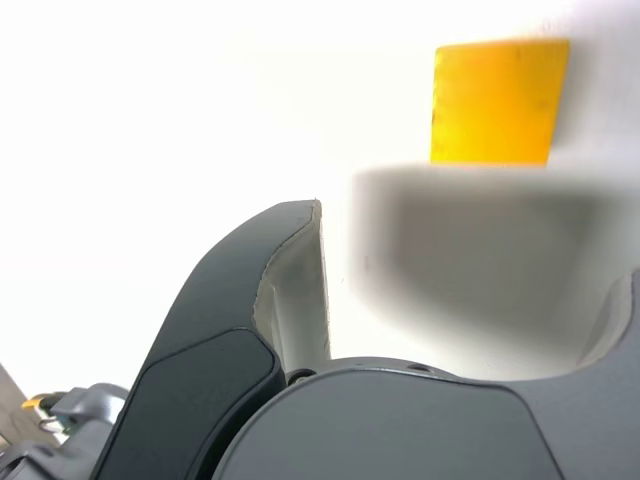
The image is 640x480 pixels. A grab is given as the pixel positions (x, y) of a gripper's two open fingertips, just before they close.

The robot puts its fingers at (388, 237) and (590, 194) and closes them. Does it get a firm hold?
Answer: No

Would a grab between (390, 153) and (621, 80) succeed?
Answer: Yes

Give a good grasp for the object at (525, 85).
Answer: [[409, 95], [576, 97]]

